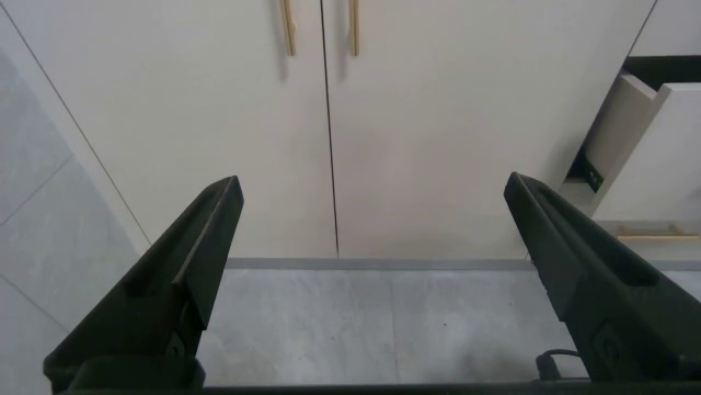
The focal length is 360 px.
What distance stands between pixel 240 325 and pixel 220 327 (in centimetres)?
4.4

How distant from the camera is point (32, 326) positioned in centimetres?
55.0

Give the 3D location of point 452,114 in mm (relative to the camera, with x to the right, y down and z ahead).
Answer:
(155, -133, 528)

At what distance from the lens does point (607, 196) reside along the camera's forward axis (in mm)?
501

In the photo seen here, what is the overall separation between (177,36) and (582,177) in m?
0.661

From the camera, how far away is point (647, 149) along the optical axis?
0.444m

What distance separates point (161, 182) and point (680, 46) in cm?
81.3

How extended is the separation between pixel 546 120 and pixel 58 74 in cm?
72.0

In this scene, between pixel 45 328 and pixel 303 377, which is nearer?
pixel 45 328

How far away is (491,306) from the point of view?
81.9cm

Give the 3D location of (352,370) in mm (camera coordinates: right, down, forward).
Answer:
(6, 340, 722)

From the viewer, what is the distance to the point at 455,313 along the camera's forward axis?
2.655 feet

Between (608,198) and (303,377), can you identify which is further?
(303,377)

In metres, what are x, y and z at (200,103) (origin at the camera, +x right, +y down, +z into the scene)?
(-0.221, -0.150, 0.526)

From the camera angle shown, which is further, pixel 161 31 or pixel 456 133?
pixel 456 133

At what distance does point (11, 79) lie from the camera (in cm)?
50.6

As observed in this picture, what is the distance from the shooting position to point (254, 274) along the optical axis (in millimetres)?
893

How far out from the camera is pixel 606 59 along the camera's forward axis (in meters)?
0.465

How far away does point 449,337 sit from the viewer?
770 mm

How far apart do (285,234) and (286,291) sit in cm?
19.6

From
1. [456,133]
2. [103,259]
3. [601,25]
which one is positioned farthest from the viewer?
[103,259]

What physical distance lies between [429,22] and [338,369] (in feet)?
2.115

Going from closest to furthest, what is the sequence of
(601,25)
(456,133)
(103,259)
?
(601,25), (456,133), (103,259)
